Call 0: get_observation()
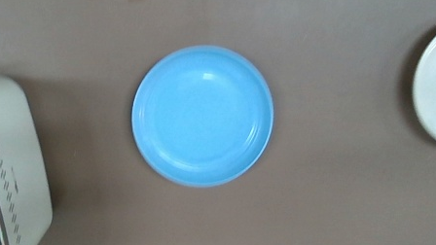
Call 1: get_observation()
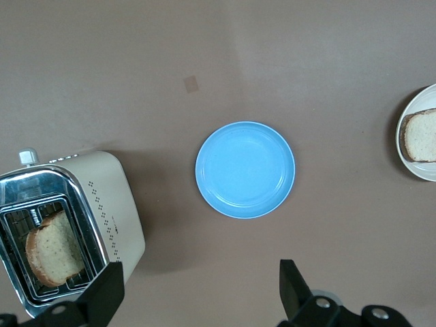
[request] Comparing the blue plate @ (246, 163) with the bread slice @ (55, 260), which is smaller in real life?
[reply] bread slice
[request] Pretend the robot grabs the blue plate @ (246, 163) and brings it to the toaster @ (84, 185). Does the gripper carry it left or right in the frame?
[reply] left
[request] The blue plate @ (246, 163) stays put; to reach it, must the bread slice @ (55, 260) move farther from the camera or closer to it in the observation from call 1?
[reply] farther
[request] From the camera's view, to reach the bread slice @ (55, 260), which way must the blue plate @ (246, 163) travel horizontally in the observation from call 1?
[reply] left
